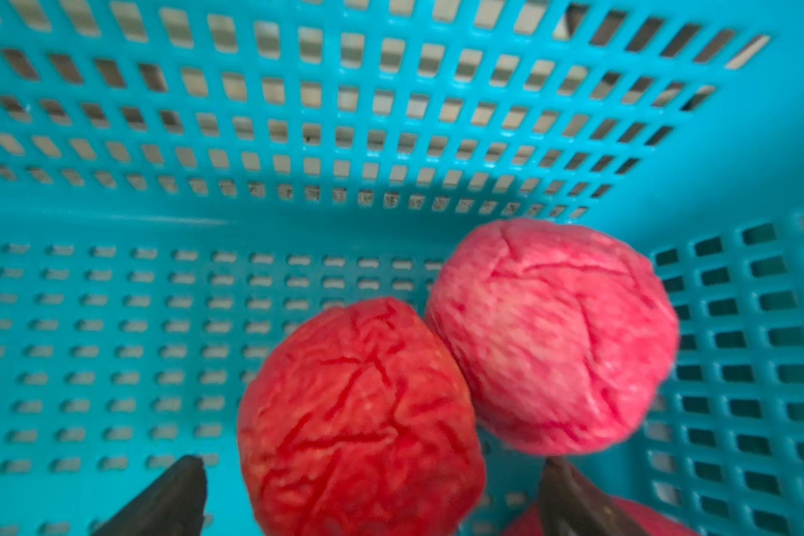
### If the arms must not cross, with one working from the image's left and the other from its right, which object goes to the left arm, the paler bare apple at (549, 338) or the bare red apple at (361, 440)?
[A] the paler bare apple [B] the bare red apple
[B]

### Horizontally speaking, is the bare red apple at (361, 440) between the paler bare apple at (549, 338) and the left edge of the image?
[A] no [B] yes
[B]

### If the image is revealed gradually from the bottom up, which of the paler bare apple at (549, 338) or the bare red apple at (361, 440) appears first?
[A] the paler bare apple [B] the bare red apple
[B]

